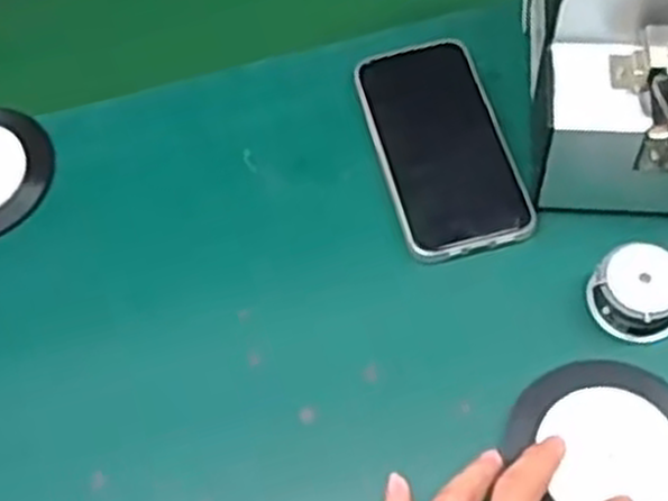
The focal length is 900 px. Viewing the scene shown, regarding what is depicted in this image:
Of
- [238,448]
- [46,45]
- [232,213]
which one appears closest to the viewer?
[238,448]

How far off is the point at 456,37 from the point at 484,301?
0.182 metres

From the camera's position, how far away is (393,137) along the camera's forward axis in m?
0.540

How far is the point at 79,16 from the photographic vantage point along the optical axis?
2.150 ft

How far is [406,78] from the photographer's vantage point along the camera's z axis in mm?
557

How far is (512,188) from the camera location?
518 mm

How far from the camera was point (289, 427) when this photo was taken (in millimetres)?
469

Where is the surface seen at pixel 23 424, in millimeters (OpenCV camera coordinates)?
(-167, 93, 486)

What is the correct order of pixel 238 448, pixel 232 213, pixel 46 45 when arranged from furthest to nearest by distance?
1. pixel 46 45
2. pixel 232 213
3. pixel 238 448

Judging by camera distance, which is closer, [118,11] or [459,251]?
[459,251]

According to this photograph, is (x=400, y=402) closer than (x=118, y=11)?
Yes

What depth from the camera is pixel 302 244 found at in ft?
1.710

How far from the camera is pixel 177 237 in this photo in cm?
53.3

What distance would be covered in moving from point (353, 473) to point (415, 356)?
2.79 inches

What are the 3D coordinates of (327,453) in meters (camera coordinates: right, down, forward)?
(-0.003, 0.102, 0.458)

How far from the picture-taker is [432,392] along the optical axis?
47.1 centimetres

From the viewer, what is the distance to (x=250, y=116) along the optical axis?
566mm

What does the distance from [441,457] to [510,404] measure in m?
0.045

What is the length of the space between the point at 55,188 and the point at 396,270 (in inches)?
8.73

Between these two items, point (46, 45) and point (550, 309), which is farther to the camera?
point (46, 45)

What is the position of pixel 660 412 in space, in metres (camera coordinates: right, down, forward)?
(0.161, 0.080, 0.446)

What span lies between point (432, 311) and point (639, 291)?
0.108 metres

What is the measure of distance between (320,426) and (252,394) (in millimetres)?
42
